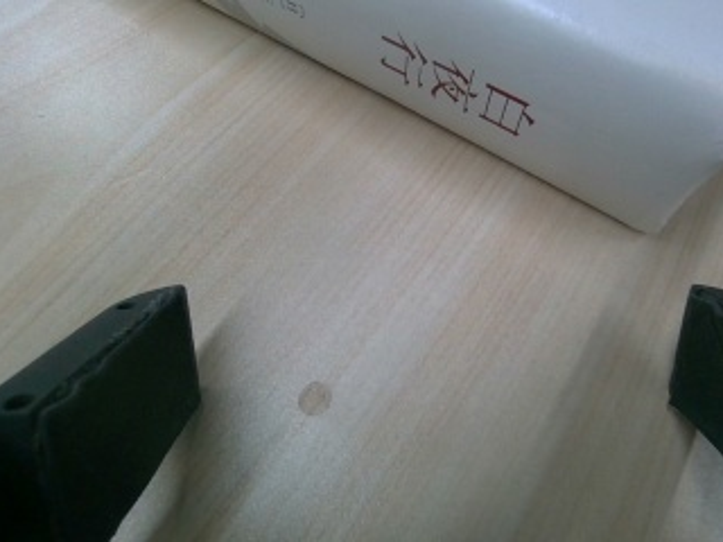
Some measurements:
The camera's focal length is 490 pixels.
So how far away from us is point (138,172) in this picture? 4.9 in
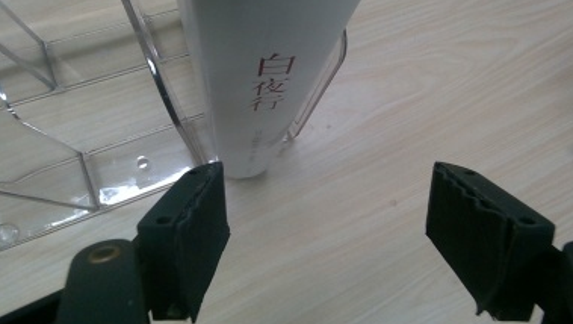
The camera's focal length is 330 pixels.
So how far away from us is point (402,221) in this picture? 10.8 in
